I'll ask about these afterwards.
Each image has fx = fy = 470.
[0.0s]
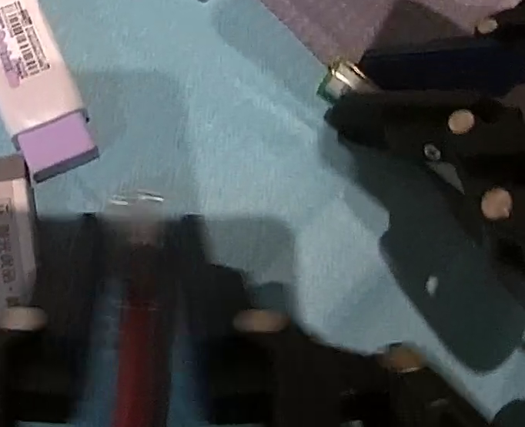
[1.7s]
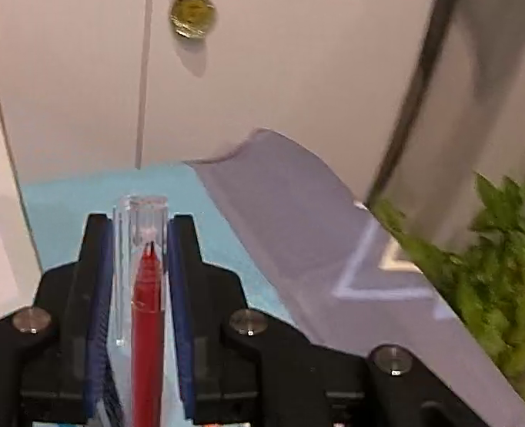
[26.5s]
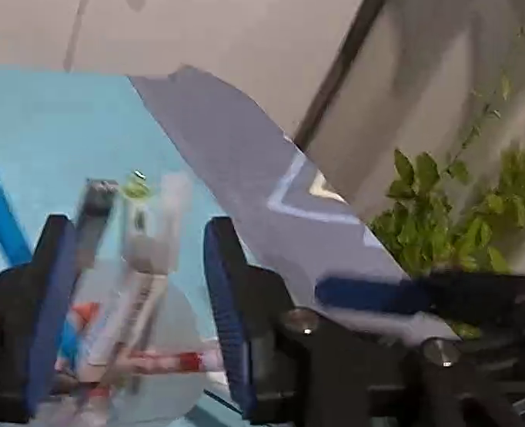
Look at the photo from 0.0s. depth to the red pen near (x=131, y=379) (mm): 107
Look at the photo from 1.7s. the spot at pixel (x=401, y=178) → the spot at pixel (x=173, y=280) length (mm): 1036
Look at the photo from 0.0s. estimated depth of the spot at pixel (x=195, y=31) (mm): 147
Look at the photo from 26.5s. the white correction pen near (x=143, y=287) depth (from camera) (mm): 162
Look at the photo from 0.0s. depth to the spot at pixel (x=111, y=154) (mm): 130
